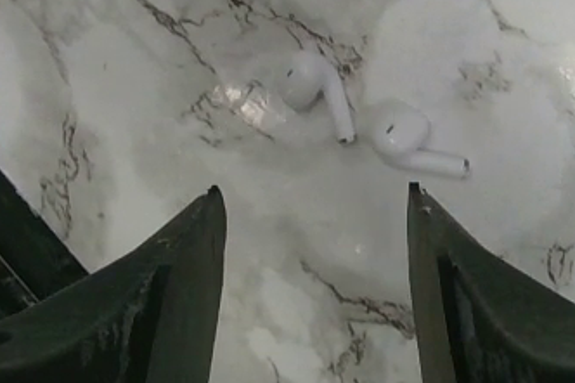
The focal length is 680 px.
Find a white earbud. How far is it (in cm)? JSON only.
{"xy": [309, 77], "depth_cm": 20.3}
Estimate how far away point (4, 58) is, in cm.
22.4
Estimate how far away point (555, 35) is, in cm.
20.1
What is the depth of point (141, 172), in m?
0.223
